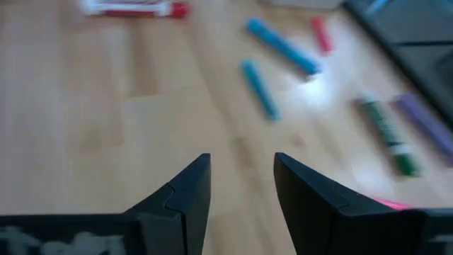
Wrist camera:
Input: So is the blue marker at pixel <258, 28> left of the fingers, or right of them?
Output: right
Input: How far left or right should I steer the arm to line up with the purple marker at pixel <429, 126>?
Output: right 10.9 in
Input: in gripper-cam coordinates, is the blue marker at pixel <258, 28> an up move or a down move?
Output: up
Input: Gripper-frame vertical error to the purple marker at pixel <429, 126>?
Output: down 2.3 in
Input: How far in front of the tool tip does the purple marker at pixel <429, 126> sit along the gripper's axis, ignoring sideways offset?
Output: 8.1 in
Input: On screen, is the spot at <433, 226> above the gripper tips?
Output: no
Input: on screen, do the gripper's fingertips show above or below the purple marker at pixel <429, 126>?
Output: below
